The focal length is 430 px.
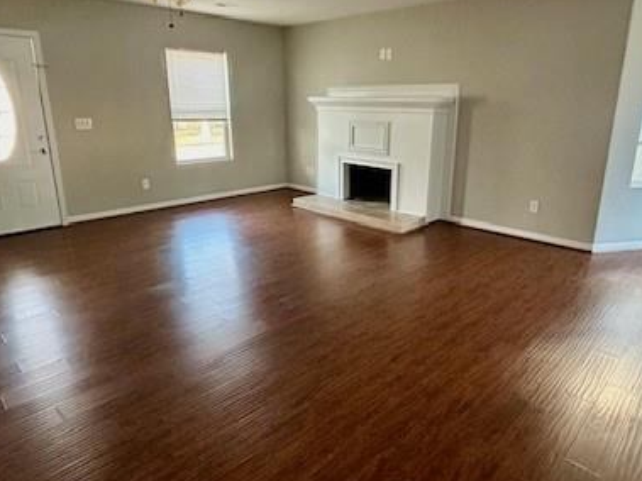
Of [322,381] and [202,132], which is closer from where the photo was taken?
[322,381]

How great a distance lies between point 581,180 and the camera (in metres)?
4.00

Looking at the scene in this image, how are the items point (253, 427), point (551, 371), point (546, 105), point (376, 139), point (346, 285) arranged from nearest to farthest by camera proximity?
point (253, 427), point (551, 371), point (346, 285), point (546, 105), point (376, 139)

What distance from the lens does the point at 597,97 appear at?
3762mm

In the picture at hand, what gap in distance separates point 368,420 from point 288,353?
679 millimetres

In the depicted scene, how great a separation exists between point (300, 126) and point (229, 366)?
491 centimetres

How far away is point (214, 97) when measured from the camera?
5.96 metres

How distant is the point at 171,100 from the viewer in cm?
555

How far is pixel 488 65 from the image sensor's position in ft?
14.3

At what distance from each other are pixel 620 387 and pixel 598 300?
1.11m

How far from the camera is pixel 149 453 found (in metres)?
1.83

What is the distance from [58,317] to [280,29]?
5131mm

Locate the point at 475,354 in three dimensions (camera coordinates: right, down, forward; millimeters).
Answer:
(890, 648, 2477)

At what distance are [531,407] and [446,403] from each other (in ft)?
1.31

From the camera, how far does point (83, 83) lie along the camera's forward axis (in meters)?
4.81

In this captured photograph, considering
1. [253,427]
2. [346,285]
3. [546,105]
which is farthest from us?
[546,105]

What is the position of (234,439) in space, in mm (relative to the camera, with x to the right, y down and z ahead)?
(-364, 845, 1895)

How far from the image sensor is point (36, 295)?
3290 mm

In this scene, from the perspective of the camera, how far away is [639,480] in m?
1.66

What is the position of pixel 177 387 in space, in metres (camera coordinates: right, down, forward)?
(-0.72, 0.73, 2.24)

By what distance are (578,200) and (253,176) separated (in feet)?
14.6

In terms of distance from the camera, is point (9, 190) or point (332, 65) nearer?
point (9, 190)
